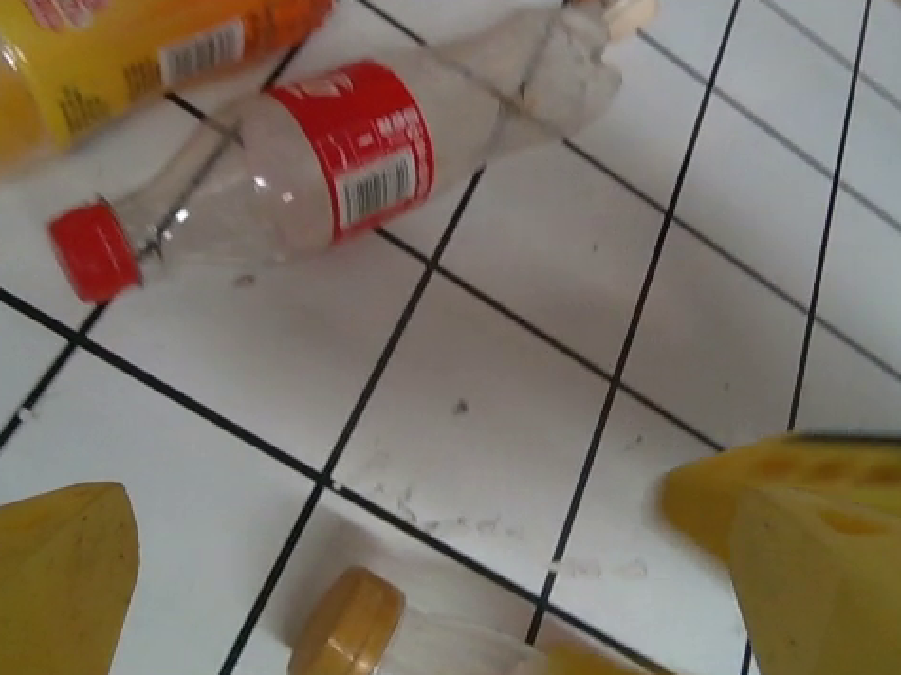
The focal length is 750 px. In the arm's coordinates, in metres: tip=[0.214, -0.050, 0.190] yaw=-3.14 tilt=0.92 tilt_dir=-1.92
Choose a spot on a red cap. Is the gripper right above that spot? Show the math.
Red cap: at (91, 243)
Where the gripper would land: (200, 540)
Gap right in the picture ≈ -0.048 m
Gap up in the picture ≈ 0.082 m
Picture right, in the arm's axes = (cos(yaw), sin(yaw)) = (cos(-3.14), sin(-3.14)) = (-1.000, -0.002)
Picture up, in the arm's axes = (-sin(yaw), cos(yaw)) = (0.002, -1.000)
Move = gap right * picture right + gap up * picture up = -0.048 * (-1.000, -0.002) + 0.082 * (0.002, -1.000) = (0.048, -0.082) m
Target = tip + move = (0.214, -0.050) + (0.048, -0.082) = (0.262, -0.132) m
Distance to move = sqrt(0.048^2 + (-0.082)^2) = 0.095 m
Lined up (within 0.02 m)? 0.095 >= 0.02, so no
